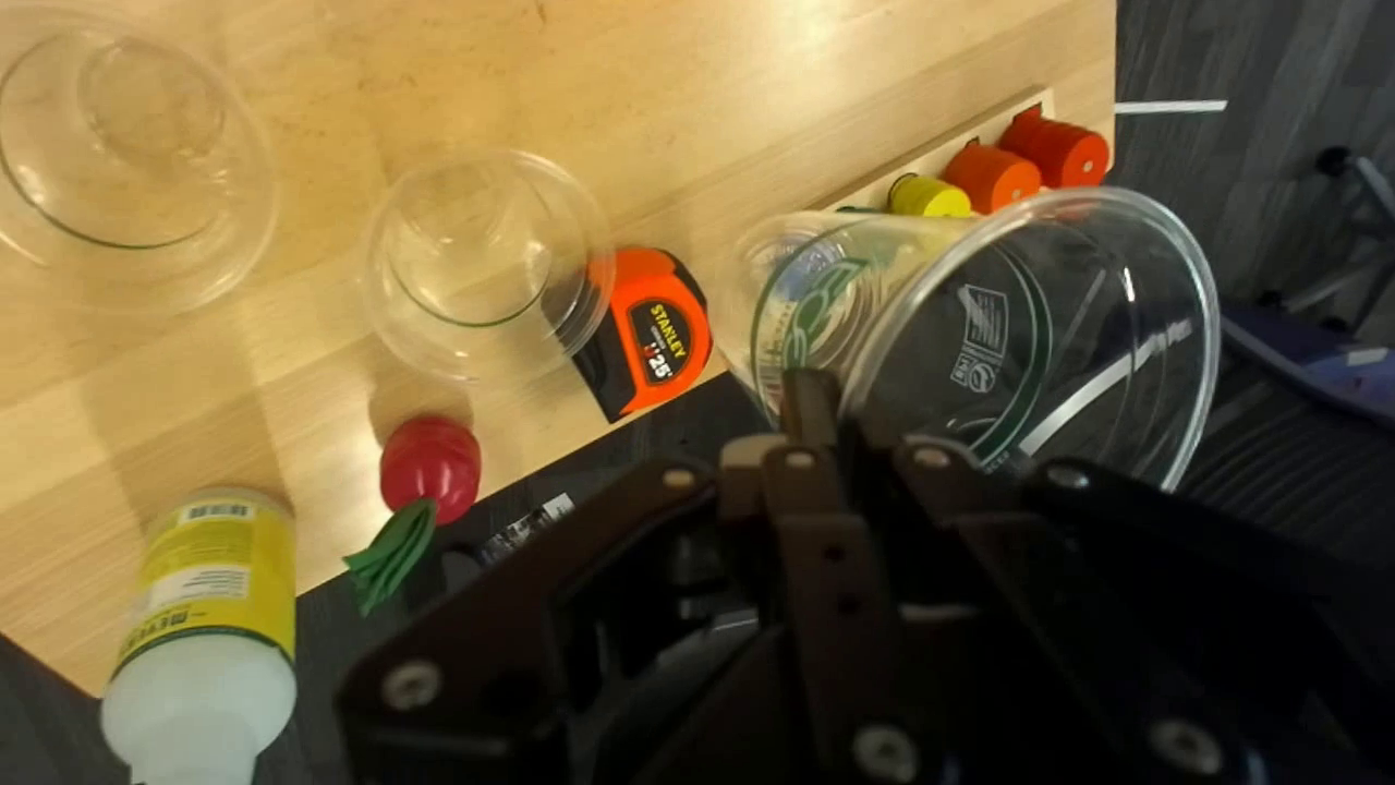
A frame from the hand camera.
### If a horizontal line swept down the image from its top edge, which would it touch first, the yellow-labelled spray bottle at 201,690 or the tape measure?
the tape measure

### In the camera's image, would moving the tape measure straight to the right head it toward the yellow-labelled spray bottle at 201,690?
no

### From the camera's view, which way should the tape measure be slid if it is meant to get closer to the yellow-labelled spray bottle at 201,690 sideways: left or right?
left

